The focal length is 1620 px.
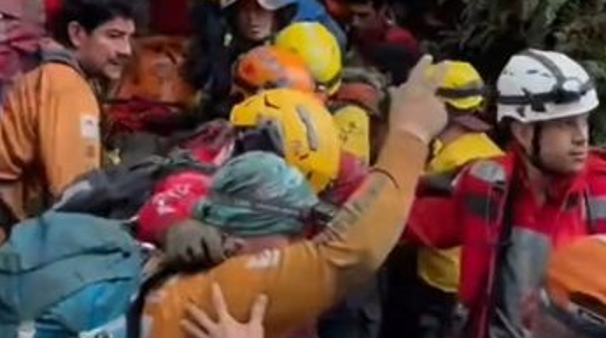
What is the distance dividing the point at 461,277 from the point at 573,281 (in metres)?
2.46

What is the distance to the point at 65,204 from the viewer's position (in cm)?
525

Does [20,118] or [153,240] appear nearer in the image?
[153,240]

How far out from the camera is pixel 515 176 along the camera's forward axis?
5.29m

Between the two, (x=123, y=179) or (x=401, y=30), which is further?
(x=401, y=30)

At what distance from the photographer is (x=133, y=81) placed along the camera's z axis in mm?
8427

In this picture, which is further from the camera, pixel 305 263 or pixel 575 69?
pixel 575 69

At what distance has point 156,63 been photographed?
8494 millimetres

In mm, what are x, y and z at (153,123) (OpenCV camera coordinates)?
(-761, -232, 8215)

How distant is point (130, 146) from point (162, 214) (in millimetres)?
3188

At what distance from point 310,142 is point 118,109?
9.76 ft

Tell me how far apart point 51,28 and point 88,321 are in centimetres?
361

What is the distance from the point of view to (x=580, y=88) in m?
5.13

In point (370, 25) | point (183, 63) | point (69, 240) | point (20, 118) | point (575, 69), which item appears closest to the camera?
point (69, 240)

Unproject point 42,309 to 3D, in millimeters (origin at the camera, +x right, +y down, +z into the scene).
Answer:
(-636, 342, 3966)

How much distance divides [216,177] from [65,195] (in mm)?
1124

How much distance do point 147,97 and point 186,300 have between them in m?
4.27

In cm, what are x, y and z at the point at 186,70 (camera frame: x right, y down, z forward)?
(-61, -51, 845)

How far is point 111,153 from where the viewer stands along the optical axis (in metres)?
7.76

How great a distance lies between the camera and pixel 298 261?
4290 millimetres

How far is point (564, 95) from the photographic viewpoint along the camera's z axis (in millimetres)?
5102

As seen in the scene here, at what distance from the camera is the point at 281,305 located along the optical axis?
424 centimetres

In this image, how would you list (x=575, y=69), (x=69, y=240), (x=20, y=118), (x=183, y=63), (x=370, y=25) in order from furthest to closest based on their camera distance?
(x=370, y=25), (x=183, y=63), (x=20, y=118), (x=575, y=69), (x=69, y=240)
